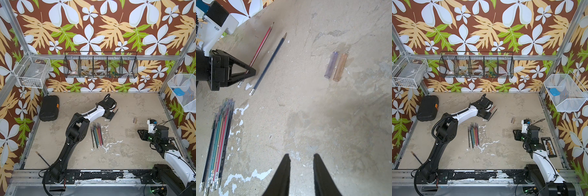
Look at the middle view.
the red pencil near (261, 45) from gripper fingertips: 0.336 meters
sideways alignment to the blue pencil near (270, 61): left: 0.085 meters
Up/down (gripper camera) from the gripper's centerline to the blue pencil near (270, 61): up
